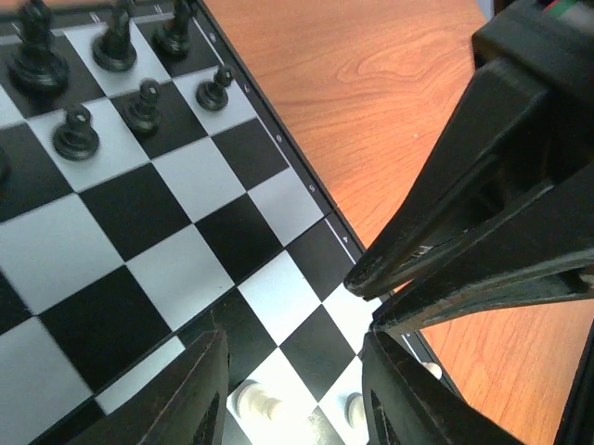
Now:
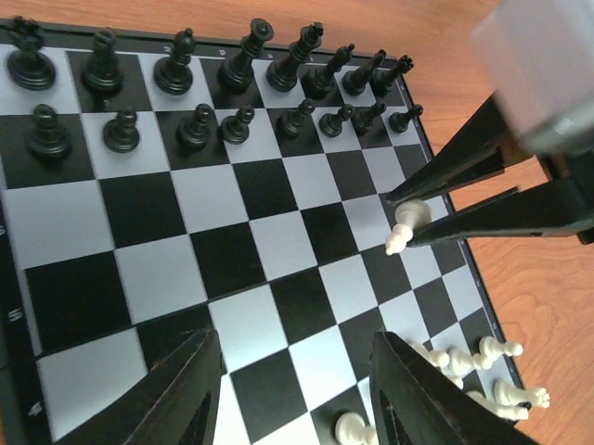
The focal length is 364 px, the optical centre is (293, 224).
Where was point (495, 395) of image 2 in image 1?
hidden
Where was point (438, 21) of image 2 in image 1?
out of view
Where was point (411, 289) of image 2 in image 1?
[277, 347]
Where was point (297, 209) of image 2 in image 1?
[30, 315]
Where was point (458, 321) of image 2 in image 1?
[356, 355]
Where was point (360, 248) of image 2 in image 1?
[175, 327]
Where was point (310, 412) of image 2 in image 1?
out of view
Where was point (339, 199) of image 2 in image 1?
[119, 262]
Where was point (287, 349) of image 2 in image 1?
out of view
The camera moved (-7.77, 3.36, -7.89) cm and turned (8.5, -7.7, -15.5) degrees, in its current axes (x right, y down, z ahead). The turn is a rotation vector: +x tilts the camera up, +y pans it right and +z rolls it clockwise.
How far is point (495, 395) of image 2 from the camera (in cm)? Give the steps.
In image 1: hidden, so can't triangulate
Estimated depth ≈ 23.8 cm
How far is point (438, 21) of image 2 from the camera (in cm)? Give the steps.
In image 1: out of view, so can't triangulate
Estimated depth ≈ 37.8 cm
